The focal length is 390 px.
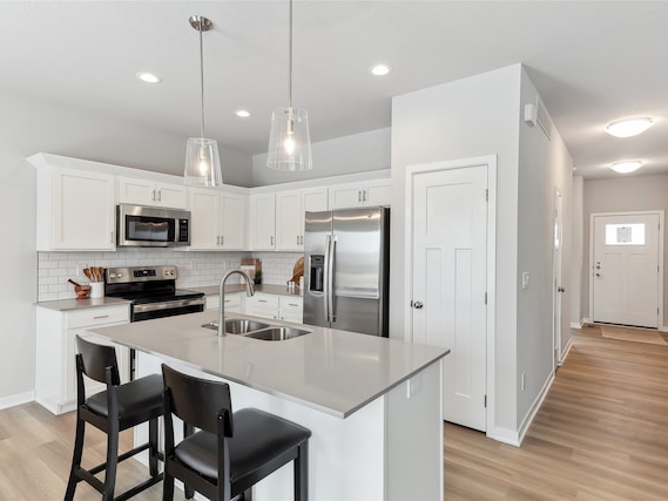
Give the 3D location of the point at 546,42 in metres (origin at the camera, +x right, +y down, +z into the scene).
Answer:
(1.39, -1.36, 2.56)

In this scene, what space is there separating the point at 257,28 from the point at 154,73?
1.13m

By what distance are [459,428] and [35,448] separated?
3099mm

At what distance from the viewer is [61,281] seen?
149 inches

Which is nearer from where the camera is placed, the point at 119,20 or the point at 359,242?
the point at 119,20

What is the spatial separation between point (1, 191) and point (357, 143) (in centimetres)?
356

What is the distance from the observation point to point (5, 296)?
3.44 meters

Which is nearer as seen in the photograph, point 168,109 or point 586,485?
point 586,485

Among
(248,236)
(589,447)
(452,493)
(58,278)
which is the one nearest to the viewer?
(452,493)

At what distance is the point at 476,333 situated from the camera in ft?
10.0

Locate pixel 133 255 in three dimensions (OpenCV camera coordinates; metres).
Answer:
(-2.22, 0.05, 4.31)

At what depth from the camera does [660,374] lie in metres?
4.51

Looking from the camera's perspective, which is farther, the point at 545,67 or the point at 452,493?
the point at 545,67

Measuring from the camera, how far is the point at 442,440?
6.69 ft

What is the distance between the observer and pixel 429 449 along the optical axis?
1923 mm

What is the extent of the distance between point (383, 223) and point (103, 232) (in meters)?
2.70

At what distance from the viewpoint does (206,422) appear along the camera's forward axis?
1408 millimetres

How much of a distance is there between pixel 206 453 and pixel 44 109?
12.3ft

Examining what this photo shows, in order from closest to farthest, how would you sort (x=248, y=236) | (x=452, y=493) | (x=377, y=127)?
(x=452, y=493) → (x=377, y=127) → (x=248, y=236)

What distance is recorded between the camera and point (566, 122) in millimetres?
4137

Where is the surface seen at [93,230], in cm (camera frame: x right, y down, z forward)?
(-230, -19, 371)

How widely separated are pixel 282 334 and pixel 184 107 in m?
2.57

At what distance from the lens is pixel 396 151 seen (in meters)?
3.46
